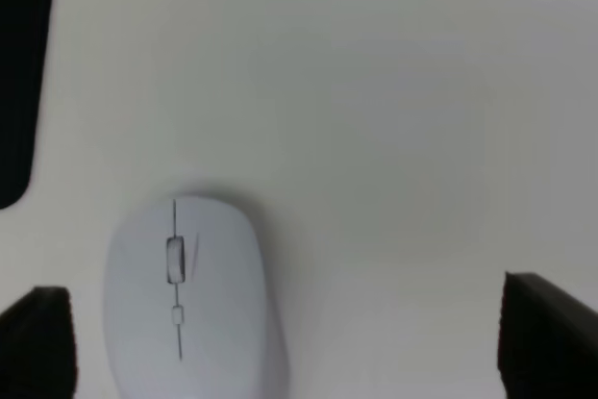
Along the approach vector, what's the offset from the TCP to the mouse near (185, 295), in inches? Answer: around 3.6 in
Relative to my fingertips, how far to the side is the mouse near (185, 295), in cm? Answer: 3.2 cm left
